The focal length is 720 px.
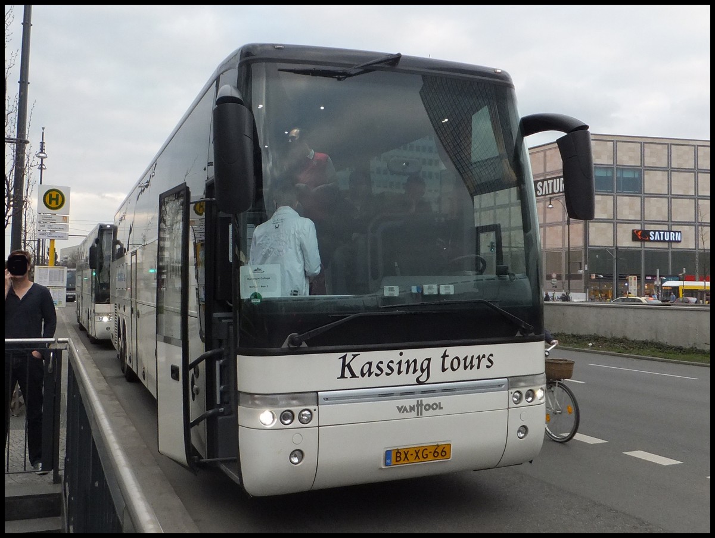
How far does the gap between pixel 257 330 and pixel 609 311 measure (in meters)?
19.2

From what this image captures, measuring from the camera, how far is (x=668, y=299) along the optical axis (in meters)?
66.9

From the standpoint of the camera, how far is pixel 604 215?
234ft

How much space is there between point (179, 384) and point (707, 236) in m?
78.3

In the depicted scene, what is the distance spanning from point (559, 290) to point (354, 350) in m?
72.2

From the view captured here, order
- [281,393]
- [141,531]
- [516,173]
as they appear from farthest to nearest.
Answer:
1. [516,173]
2. [281,393]
3. [141,531]

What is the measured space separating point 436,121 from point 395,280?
4.31 ft

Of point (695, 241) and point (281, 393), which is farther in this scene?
point (695, 241)

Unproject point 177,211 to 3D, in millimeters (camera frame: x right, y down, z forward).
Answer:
(-1537, -492, 6133)

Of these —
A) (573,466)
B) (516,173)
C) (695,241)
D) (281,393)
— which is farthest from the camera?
(695,241)

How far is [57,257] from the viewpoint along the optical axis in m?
50.3

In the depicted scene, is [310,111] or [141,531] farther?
[310,111]

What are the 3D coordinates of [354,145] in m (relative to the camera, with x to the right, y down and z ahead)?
(-0.02, -0.89, 5.16)

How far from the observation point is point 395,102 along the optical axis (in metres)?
5.37

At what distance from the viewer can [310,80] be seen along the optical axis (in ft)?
16.9

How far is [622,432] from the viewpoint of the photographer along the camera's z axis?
852cm

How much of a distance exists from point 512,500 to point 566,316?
19.2 m

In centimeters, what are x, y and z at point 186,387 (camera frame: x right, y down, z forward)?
(-128, 88, 536)

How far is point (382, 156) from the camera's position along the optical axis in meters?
5.22

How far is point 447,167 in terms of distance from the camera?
5.38 metres

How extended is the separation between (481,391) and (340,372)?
111cm

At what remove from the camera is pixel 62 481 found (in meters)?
6.10

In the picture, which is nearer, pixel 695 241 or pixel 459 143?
pixel 459 143
